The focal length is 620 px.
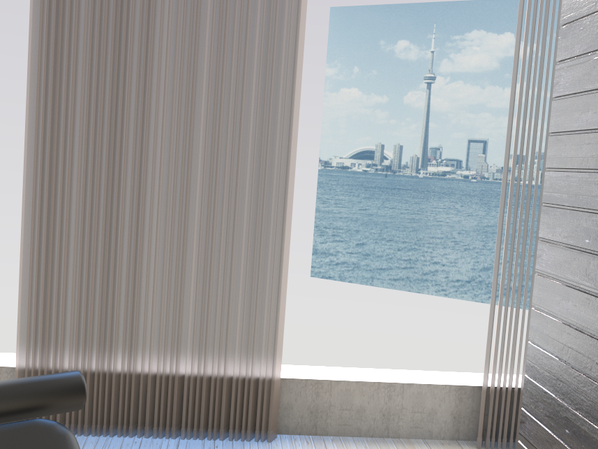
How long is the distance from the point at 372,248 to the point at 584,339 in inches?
1226

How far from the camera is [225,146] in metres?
2.61

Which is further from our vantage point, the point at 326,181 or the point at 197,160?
the point at 326,181

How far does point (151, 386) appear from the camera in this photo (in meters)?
2.65

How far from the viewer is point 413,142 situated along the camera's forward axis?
3176 centimetres

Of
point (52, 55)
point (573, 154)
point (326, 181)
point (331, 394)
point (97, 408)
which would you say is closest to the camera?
point (573, 154)

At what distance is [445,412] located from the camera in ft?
9.51

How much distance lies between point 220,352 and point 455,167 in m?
29.7

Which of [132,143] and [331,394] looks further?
[331,394]

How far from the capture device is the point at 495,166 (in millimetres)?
30245

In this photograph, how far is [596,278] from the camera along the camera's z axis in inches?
76.0

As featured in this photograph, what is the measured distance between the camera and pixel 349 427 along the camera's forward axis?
285 cm

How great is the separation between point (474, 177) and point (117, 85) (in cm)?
2972

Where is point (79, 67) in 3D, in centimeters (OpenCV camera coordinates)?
(-90, -65, 250)

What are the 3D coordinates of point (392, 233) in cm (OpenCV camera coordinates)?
(486, 47, 3248)

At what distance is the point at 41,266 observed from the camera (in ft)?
8.40

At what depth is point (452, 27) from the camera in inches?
1206

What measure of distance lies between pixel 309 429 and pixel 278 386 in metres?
0.27

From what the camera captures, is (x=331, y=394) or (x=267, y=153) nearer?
(x=267, y=153)

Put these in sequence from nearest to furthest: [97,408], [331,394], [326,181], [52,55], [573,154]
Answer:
[573,154], [52,55], [97,408], [331,394], [326,181]

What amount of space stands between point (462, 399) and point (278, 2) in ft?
6.39

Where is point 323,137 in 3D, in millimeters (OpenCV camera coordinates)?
(1324, -4755, 33671)

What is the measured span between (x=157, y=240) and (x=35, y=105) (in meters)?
0.75
